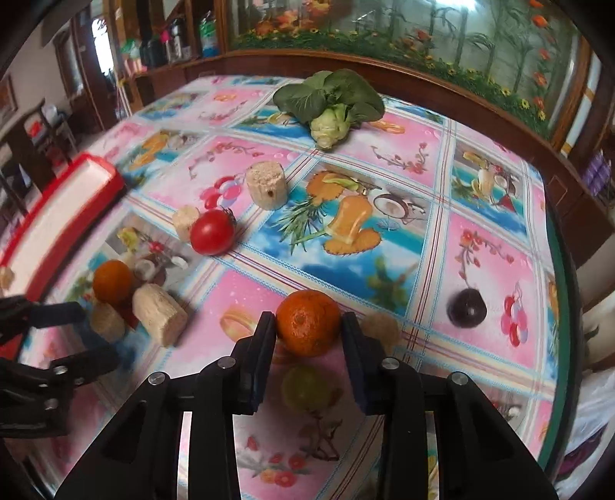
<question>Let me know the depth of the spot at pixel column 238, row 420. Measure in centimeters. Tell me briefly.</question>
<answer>The distance from the camera to the spot at pixel column 238, row 420 is 10.6 centimeters.</answer>
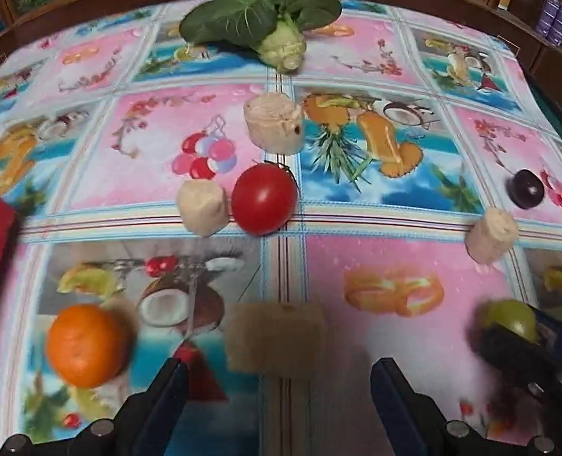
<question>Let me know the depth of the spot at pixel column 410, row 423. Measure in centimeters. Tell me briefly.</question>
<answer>The distance from the camera to the spot at pixel column 410, row 423 is 7.0 centimeters.</answer>
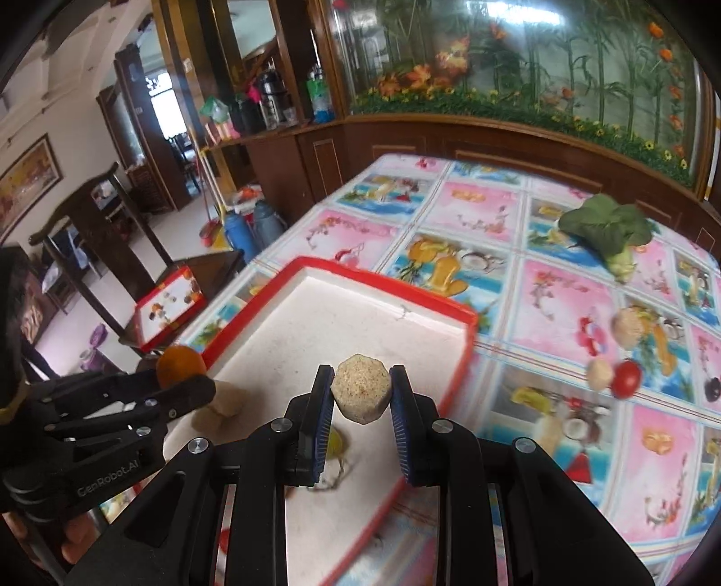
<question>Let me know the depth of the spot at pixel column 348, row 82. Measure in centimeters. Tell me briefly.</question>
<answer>The distance from the camera to the spot at pixel column 348, row 82 is 102.6 centimeters.</answer>
